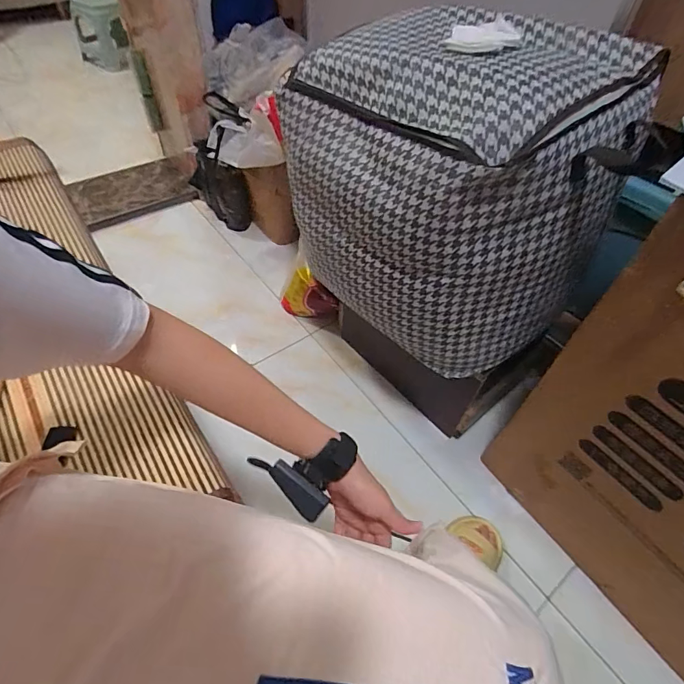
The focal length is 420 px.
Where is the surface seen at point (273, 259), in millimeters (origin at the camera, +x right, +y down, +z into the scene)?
(-227, -277, 1387)

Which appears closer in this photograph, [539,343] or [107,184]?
[539,343]

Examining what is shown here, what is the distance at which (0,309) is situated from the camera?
0.248m

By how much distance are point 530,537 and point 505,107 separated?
826mm

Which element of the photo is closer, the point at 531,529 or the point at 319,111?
the point at 319,111

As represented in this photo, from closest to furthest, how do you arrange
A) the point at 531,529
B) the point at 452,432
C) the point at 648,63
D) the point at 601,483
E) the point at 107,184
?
the point at 648,63
the point at 601,483
the point at 531,529
the point at 452,432
the point at 107,184

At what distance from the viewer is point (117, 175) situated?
63.83 inches

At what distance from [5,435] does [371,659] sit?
0.462 meters

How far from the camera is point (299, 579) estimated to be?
1.031ft

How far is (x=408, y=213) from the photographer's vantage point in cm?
57.3

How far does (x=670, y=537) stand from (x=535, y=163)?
1.989 ft

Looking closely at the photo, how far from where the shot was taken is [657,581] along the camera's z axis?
0.698 m

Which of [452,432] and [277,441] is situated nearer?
[277,441]

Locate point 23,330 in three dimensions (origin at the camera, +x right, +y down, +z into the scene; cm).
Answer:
(-20.4, -0.7, 27.0)

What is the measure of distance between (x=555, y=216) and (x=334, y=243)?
35.9 cm

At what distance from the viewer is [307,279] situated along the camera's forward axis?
1161 millimetres

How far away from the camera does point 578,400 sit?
665 mm

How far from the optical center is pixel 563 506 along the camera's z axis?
81.7 centimetres

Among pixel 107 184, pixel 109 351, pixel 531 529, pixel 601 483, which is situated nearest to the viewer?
pixel 109 351

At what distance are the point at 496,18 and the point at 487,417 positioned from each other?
80.1 centimetres

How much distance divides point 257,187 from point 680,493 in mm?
1268

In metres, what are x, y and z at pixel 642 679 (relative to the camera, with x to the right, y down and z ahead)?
(0.539, 0.604, 0.756)

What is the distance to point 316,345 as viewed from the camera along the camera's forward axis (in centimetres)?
118.6
